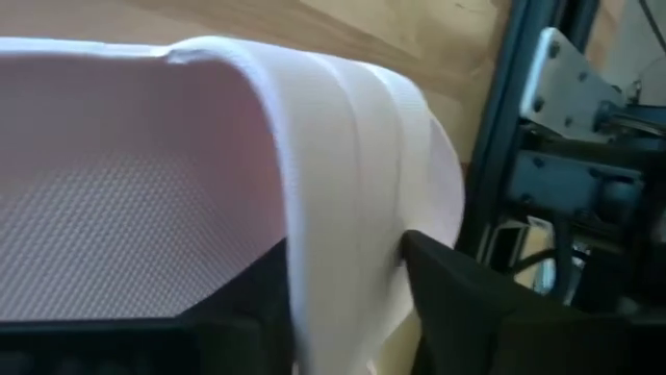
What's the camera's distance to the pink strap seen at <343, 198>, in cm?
~9.0 centimetres

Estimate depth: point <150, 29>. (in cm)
~9.3 centimetres

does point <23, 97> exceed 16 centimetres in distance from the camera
no

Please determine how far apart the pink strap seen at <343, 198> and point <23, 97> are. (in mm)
~77 millimetres

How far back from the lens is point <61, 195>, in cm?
~8.3 centimetres

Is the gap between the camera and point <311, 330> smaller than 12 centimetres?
yes

